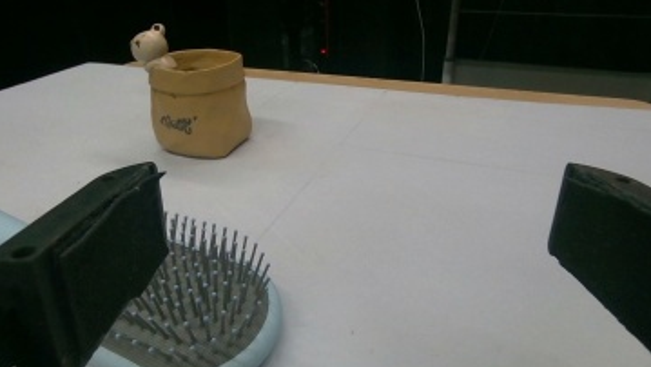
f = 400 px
Q1. How wide do my fingers need to spread to hold the pot at pixel (x=198, y=104)?
1) 0.08 m
2) 0.15 m
A1. 1

